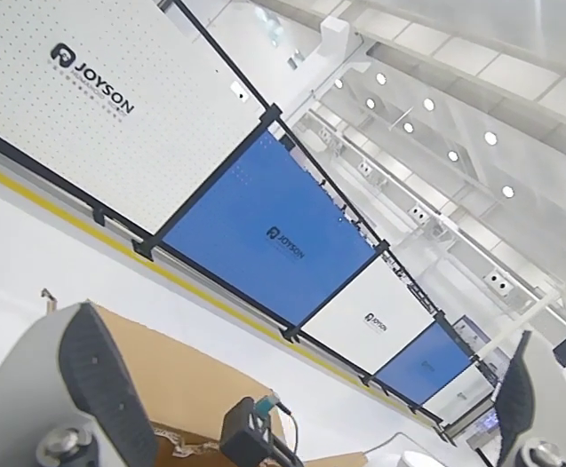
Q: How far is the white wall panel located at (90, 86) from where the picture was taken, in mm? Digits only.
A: 2200
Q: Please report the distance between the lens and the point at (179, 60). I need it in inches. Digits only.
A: 90.0
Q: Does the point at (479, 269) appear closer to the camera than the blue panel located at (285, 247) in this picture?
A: No
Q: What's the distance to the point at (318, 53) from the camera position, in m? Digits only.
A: 9.097
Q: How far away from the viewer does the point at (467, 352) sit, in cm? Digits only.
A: 498.8
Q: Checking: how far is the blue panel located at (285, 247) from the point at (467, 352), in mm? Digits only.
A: 3247
